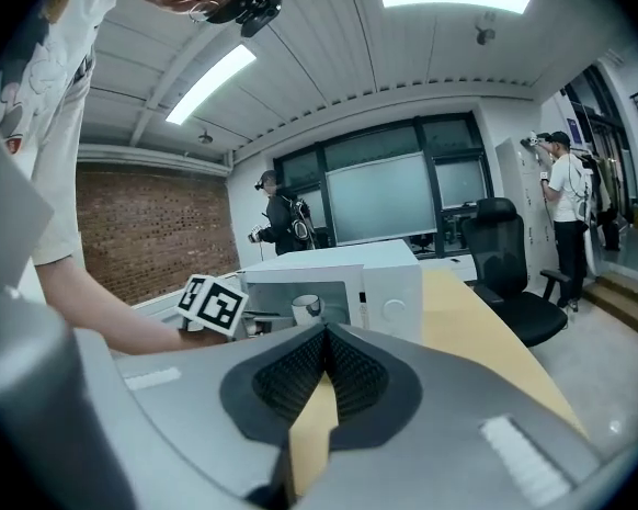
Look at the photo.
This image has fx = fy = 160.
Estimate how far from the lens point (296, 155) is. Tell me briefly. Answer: Close to 8.9 feet.
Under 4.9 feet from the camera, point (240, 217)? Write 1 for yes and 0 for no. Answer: 0
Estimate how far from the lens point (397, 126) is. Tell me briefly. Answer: 6.4 feet or so.
